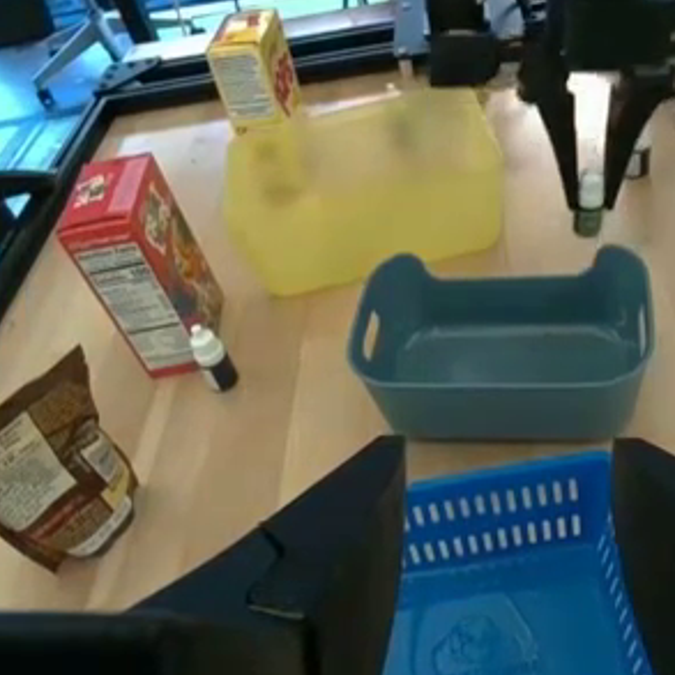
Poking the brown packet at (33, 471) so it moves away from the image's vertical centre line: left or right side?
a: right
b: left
a
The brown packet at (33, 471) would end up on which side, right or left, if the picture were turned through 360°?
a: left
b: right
a
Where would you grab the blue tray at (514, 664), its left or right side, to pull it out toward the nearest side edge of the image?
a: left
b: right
b
